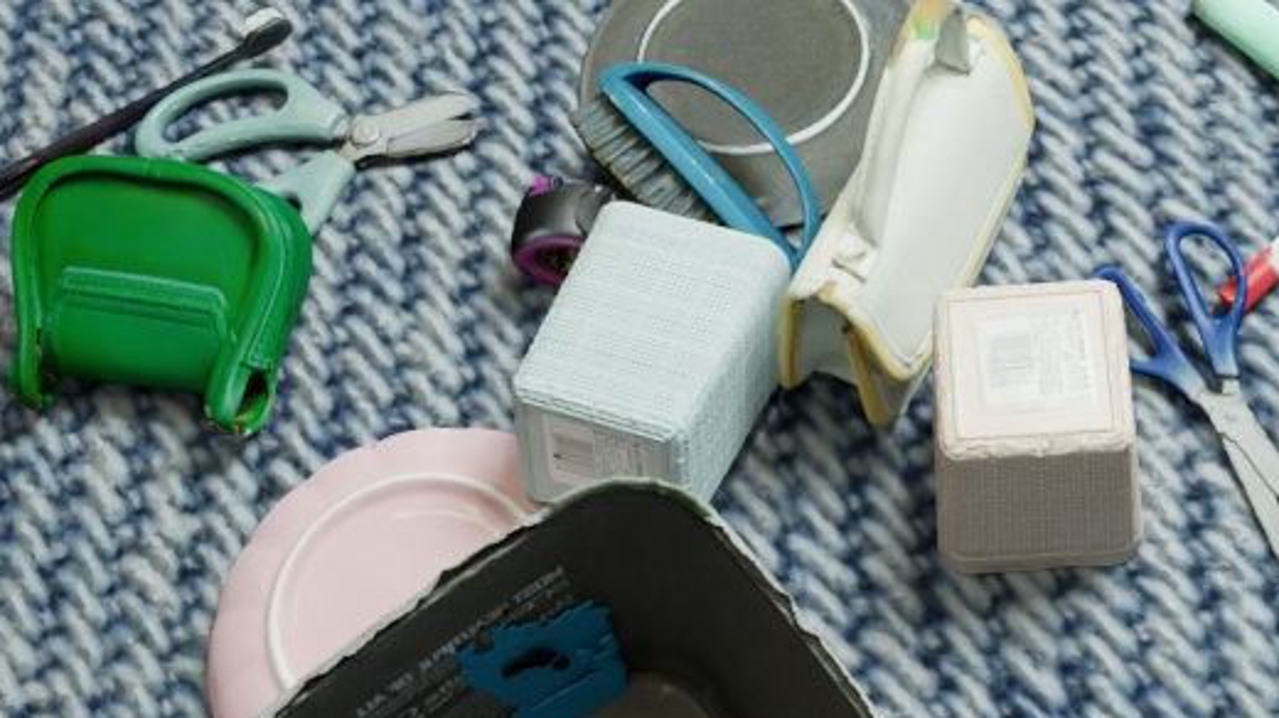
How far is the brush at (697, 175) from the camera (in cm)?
103.9
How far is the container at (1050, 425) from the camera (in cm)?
95.1
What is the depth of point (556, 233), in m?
1.025
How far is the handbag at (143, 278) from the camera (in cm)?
102.8
